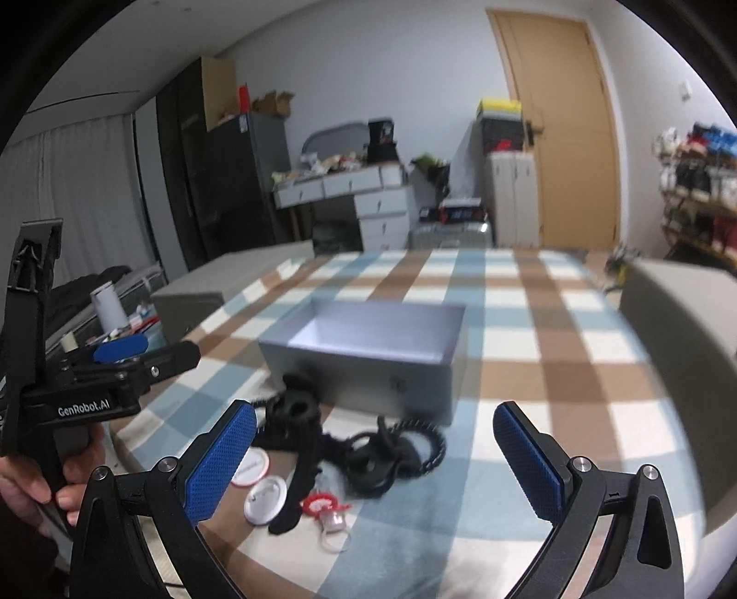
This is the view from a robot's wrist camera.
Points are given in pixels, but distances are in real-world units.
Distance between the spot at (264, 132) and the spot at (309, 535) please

2.391m

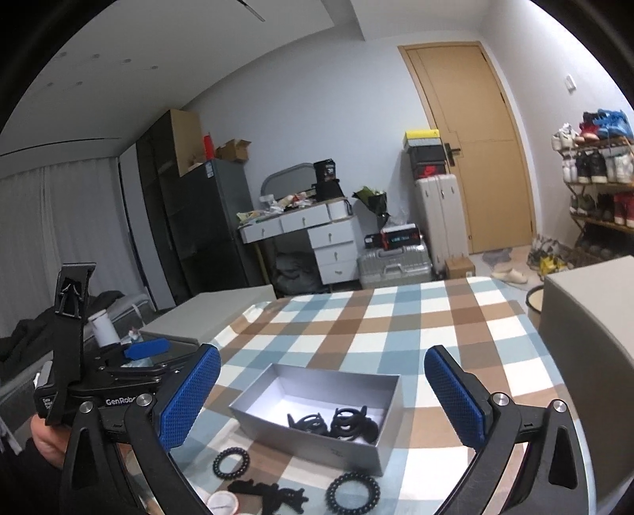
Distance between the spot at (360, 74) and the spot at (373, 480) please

2.567m

